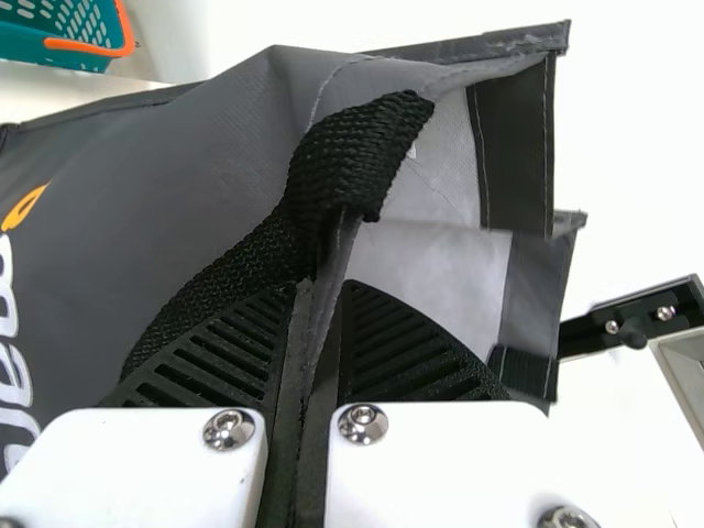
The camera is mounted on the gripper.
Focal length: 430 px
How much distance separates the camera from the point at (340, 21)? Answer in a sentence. The camera is 0.553 metres from the point at (340, 21).
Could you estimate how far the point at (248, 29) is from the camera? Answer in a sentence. The point at (248, 29) sits about 0.663 metres away.
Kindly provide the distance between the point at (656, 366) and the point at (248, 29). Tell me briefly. ~0.732 metres
